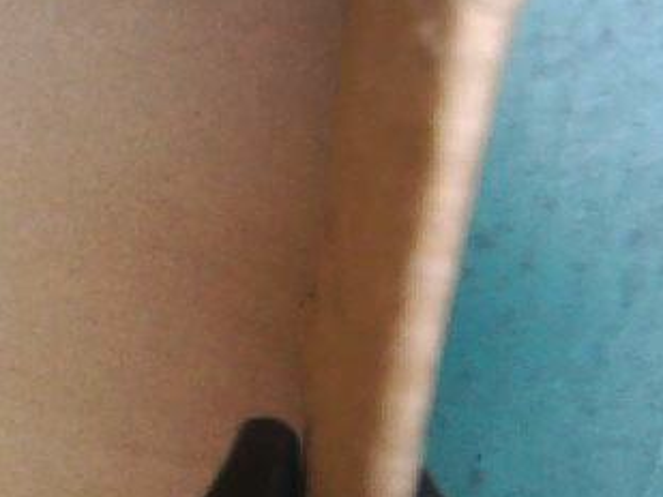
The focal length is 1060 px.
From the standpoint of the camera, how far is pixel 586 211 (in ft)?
0.546

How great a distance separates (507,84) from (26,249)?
0.080 metres

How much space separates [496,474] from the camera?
0.576ft

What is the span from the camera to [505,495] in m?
0.176

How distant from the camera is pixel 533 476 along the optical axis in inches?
6.90

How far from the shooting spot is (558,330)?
0.170 metres

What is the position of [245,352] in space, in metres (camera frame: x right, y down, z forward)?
(-0.014, 0.017, 0.170)

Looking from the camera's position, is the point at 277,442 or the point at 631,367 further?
the point at 631,367

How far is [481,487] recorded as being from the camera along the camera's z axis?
0.176 m

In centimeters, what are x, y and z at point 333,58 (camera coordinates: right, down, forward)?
(0.0, -2.9, 16.0)

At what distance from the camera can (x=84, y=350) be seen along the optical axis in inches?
6.78

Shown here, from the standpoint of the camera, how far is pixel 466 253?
16.9 cm

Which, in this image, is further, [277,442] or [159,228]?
[159,228]

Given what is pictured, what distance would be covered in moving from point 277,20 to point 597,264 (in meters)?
0.063

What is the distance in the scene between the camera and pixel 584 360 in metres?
0.171

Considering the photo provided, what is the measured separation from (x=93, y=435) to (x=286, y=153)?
57mm

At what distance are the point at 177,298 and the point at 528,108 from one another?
6.3 centimetres

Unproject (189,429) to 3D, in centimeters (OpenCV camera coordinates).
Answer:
(-2.3, 3.0, 17.4)

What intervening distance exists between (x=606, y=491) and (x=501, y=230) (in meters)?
0.046

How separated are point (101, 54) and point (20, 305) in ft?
0.141
